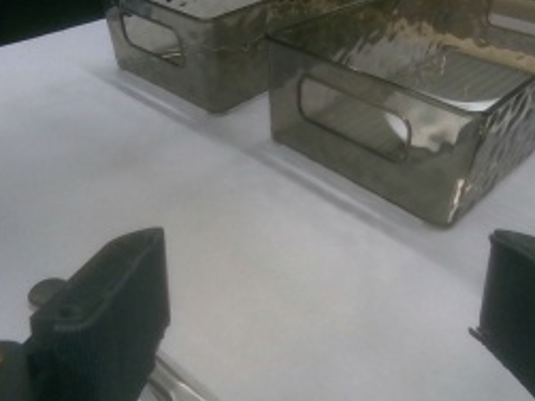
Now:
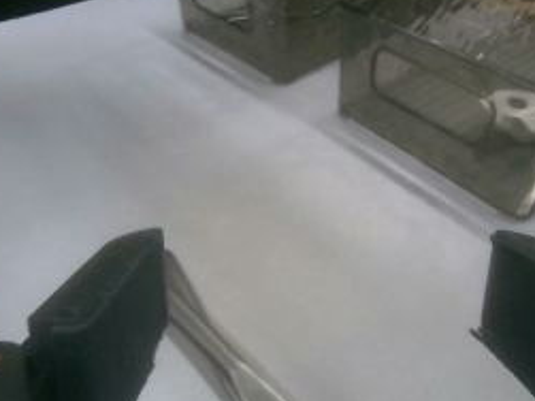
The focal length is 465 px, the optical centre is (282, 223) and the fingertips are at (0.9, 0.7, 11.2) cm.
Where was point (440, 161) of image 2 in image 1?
[368, 178]
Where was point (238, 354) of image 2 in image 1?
[177, 374]
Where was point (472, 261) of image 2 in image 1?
[402, 269]
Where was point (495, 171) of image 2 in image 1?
[419, 185]
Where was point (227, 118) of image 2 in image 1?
[164, 149]
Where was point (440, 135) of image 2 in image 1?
[367, 155]
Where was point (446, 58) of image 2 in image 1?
[366, 83]
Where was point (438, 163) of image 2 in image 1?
[366, 181]
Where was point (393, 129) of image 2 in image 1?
[323, 151]
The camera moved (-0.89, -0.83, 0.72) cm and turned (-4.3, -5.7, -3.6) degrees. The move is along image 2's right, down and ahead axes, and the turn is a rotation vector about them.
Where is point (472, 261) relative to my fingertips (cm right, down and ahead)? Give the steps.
Same point in image 1: (402, 269)
Lens distortion: small
With the camera's turn undone = (402, 269) rotated by (4.3, 5.7, 3.6) degrees = (450, 244)
Parallax in x = 450 − 472 = -22 px
Pixels from centre = 450 − 282 = 168 px
Depth = (focal length × move right − pixels from centre × move ahead) ÷ parallax = (465 × (-0.89) − 168 × 0.72) ÷ (-22) = (-413.85 − 120.96) ÷ (-22) = -534.81 ÷ (-22) = 24.3 cm
Right of the camera = (x − centre x) × depth ÷ focal length = (472 − 282) × 24.3 ÷ 465 = 9.9 cm
Down from the camera = (y − centre y) × depth ÷ focal length = (261 − 223) × 24.3 ÷ 465 = 2.0 cm
From the fingertips = (right, down, depth) − fingertips = (9.9, 2.0, 24.3) − (0.9, 0.7, 11.2) = (9.0, 1.3, 13.1) cm
If I closed now, would that point be between the fingertips? no
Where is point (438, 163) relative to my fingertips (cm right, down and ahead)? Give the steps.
Same point in image 1: (366, 181)
Lens distortion: small
With the camera's turn undone = (366, 181) rotated by (4.3, 5.7, 3.6) degrees = (420, 151)
Parallax in x = 420 − 438 = -18 px
Pixels from centre = 420 − 282 = 138 px
Depth = (focal length × move right − pixels from centre × move ahead) ÷ parallax = (465 × (-0.89) − 138 × 0.72) ÷ (-18) = (-413.85 − 99.36) ÷ (-18) = -513.21 ÷ (-18) = 28.5 cm
Right of the camera = (x − centre x) × depth ÷ focal length = (438 − 282) × 28.5 ÷ 465 = 9.6 cm
Down from the camera = (y − centre y) × depth ÷ focal length = (163 − 223) × 28.5 ÷ 465 = -3.7 cm
From the fingertips = (right, down, depth) − fingertips = (9.6, -3.7, 28.5) − (0.9, 0.7, 11.2) = (8.7, -4.4, 17.3) cm
If I closed now, would that point be between the fingertips? no
